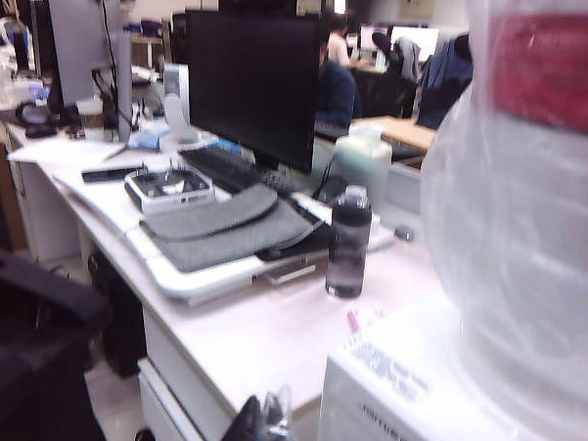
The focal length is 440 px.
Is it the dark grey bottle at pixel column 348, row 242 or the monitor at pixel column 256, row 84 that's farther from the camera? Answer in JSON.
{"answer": "monitor"}
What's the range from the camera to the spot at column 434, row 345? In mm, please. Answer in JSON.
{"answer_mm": 394}
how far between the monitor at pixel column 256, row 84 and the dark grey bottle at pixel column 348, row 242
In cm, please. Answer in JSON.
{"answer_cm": 50.3}
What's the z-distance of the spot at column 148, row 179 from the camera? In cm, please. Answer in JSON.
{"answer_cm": 102.3}
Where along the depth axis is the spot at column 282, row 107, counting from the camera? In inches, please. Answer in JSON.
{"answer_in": 39.9}
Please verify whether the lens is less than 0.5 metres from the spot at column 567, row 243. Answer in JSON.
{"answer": true}
